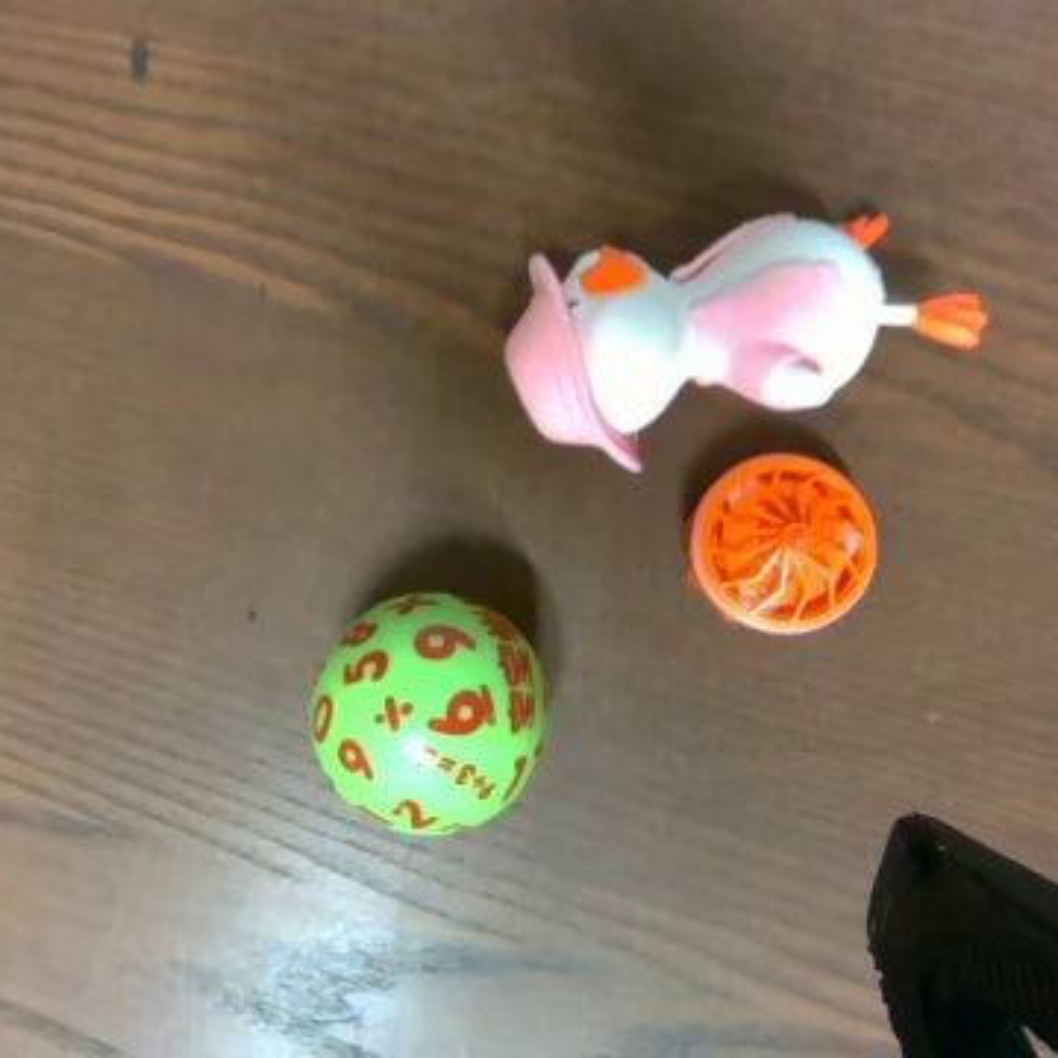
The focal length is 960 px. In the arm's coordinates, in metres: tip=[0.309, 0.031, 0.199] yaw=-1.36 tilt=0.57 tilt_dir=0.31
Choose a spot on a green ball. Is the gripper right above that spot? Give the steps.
Green ball: pixel (430, 709)
Spot straight below the gripper: (431, 730)
Gap right in the image ≈ 0.000 m
Gap up in the image ≈ 0.005 m
Image right, in the arm's axes = (cos(yaw), sin(yaw)) = (cos(-1.36), sin(-1.36)) = (0.209, -0.978)
Image up, in the arm's axes = (-sin(yaw), cos(yaw)) = (0.978, 0.209)
Move = gap right · image right + gap up · image up = 0.000 · (0.209, -0.978) + 0.005 · (0.978, 0.209) = (0.005, 0.001) m
New position = tip + move = (0.309, 0.031) + (0.005, 0.001) = (0.314, 0.032) m
Length of the move = √(0.005² + 0.001²) = 0.005 m
Lined up (within 0.02 m)? 0.005 < 0.02, so yes
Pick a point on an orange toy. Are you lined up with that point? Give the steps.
Orange toy: pixel (783, 533)
Spot straight below the gripper: (431, 730)
Gap right in the image ≈ 0.100 m
Gap up in the image ≈ 0.054 m
Image right, in the arm's axes = (cos(yaw), sin(yaw)) = (cos(-1.36), sin(-1.36)) = (0.209, -0.978)
Image up, in the arm's axes = (-sin(yaw), cos(yaw)) = (0.978, 0.209)
Move = gap right · image right + gap up · image up = 0.100 · (0.209, -0.978) + 0.054 · (0.978, 0.209) = (0.074, -0.087) m
New position = tip + move = (0.309, 0.031) + (0.074, -0.087) = (0.383, -0.056) m
Length of the move = √(0.074² + (-0.087)²) = 0.114 m
Lined up (within 0.02 m)? 0.114 ≥ 0.02, so no
